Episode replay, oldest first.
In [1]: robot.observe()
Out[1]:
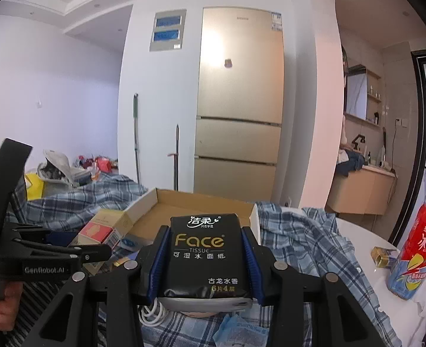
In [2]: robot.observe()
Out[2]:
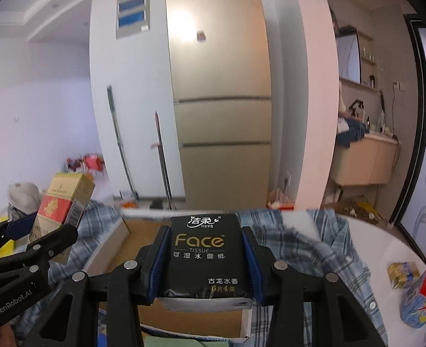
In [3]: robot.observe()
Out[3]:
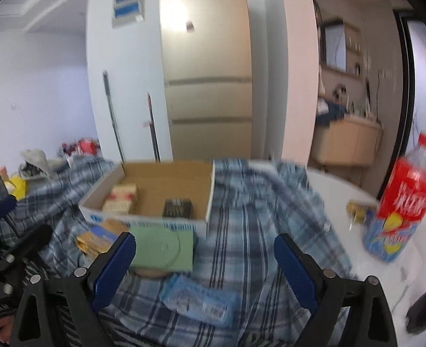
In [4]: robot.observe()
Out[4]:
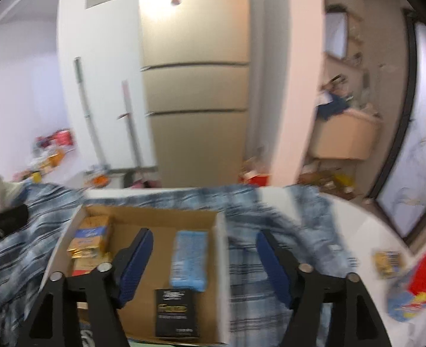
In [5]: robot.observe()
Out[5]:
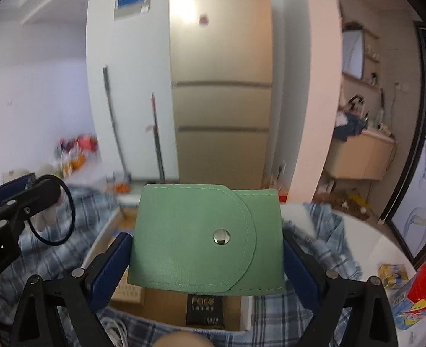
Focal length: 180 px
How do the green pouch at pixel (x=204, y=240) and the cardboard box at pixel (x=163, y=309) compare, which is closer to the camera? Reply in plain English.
Of the green pouch at pixel (x=204, y=240) and the cardboard box at pixel (x=163, y=309), the lower depth value goes to the green pouch.
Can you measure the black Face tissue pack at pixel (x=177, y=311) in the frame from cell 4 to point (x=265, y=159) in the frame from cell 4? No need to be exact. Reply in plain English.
The black Face tissue pack at pixel (x=177, y=311) in the frame from cell 4 and point (x=265, y=159) in the frame from cell 4 sit about 51 inches from each other.
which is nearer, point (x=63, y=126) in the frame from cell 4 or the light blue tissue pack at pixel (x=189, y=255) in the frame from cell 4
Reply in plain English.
Of point (x=63, y=126) in the frame from cell 4 and the light blue tissue pack at pixel (x=189, y=255) in the frame from cell 4, the shallower in depth is the light blue tissue pack at pixel (x=189, y=255) in the frame from cell 4.
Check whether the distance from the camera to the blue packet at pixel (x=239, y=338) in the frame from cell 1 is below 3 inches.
No
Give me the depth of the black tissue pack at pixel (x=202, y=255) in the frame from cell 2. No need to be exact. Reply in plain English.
From where the picture was taken, the black tissue pack at pixel (x=202, y=255) in the frame from cell 2 is about 4 inches away.
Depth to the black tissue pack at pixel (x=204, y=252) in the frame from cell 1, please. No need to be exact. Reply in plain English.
The black tissue pack at pixel (x=204, y=252) in the frame from cell 1 lies at roughly 4 inches from the camera.
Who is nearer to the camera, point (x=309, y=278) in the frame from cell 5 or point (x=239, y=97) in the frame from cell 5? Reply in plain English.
Out of point (x=309, y=278) in the frame from cell 5 and point (x=239, y=97) in the frame from cell 5, closest to the camera is point (x=309, y=278) in the frame from cell 5.
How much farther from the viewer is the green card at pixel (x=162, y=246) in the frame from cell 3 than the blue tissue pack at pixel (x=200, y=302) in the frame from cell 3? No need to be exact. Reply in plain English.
The range offset of the green card at pixel (x=162, y=246) in the frame from cell 3 beyond the blue tissue pack at pixel (x=200, y=302) in the frame from cell 3 is 3 inches.
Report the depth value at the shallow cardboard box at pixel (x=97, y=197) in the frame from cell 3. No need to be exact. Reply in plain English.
The photo places the shallow cardboard box at pixel (x=97, y=197) in the frame from cell 3 at a depth of 13 inches.
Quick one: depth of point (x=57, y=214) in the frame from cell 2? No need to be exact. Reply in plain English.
The distance between the lens and point (x=57, y=214) in the frame from cell 2 is 4 inches.
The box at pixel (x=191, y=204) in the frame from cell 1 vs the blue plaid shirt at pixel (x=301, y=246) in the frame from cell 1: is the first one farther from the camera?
Yes
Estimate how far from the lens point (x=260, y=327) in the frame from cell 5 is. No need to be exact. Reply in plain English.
The distance from the camera to point (x=260, y=327) in the frame from cell 5 is 7 inches.
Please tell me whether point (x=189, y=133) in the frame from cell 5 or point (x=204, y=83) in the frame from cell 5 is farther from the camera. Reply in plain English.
Comparing point (x=189, y=133) in the frame from cell 5 with point (x=204, y=83) in the frame from cell 5, the object at greater depth is point (x=189, y=133) in the frame from cell 5.
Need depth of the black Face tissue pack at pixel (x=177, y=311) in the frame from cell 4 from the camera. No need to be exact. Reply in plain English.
The black Face tissue pack at pixel (x=177, y=311) in the frame from cell 4 lies at roughly 6 inches from the camera.
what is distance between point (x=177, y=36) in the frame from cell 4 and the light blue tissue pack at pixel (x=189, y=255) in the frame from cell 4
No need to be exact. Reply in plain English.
The straight-line distance between point (x=177, y=36) in the frame from cell 4 and the light blue tissue pack at pixel (x=189, y=255) in the frame from cell 4 is 35 inches.
